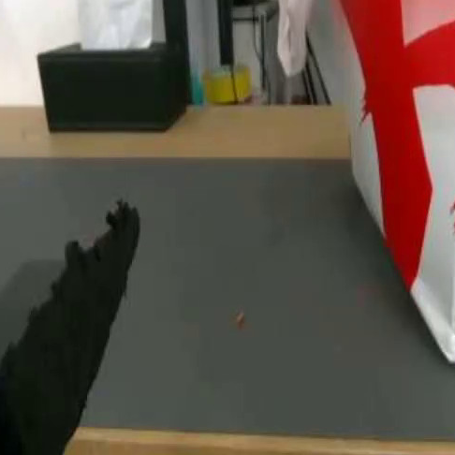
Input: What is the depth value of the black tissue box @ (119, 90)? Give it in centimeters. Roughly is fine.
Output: 72 centimeters or so.
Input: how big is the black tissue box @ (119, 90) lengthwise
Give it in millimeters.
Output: Probably 229 millimeters.
